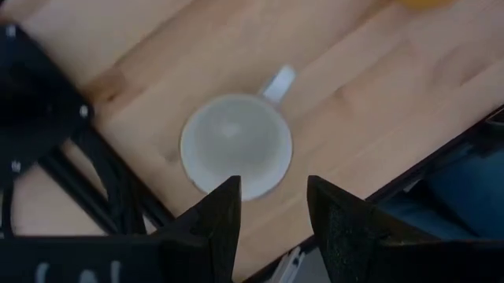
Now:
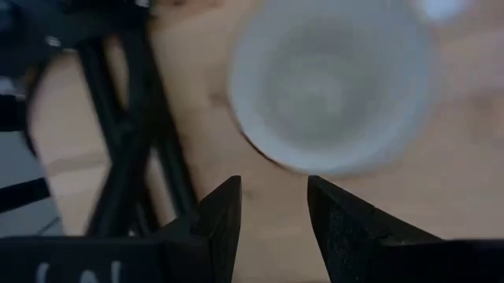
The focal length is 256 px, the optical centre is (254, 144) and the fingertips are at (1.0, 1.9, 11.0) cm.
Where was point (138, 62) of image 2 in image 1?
[100, 154]
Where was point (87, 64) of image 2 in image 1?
[52, 169]
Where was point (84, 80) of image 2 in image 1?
[55, 182]
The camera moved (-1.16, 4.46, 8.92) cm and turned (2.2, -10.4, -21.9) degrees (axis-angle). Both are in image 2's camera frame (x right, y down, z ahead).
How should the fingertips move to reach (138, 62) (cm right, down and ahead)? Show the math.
Same point in image 1: (100, 154)
Lens distortion: small
Corrected for the turn = (100, 154) rotated by (-2.2, 10.4, 21.9) degrees = (162, 117)
Shift in y = 117 - 62 = 55 px
Pixels from centre = 117 - 144 = -27 px
Depth = (focal length × move down - pixels from centre × move ahead) / shift = (256 × 4.46 - (-27) × 8.92) / 55 = (1141.76 - (-240.84)) / 55 = 1382.6 / 55 = 25.1 cm
Right of the camera = (x - centre x) × depth / focal length = (138 - 254) × 25.1 / 256 = -11.4 cm
Down from the camera = (y - centre y) × depth / focal length = (62 - 144) × 25.1 / 256 = -8.0 cm
Offset = (right, down, depth) - fingertips = (-11.4, -8.0, 25.1) - (1.0, 1.9, 11.0) = (-12.4, -9.9, 14.1) cm
Between the fingers? no
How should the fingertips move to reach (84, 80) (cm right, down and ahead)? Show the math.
Same point in image 1: (55, 182)
Lens distortion: small
Corrected for the turn = (55, 182) rotated by (-2.2, 10.4, 21.9) degrees = (119, 127)
Shift in y = 127 - 80 = 47 px
Pixels from centre = 127 - 144 = -17 px
Depth = (focal length × move down - pixels from centre × move ahead) / shift = (256 × 4.46 - (-17) × 8.92) / 47 = (1141.76 - (-151.64)) / 47 = 1293.4 / 47 = 27.5 cm
Right of the camera ≈ -18.5 cm
Down from the camera ≈ -6.9 cm
Offset = (right, down, depth) - fingertips = (-18.5, -6.9, 27.5) - (1.0, 1.9, 11.0) = (-19.5, -8.8, 16.5) cm
Between the fingers? no
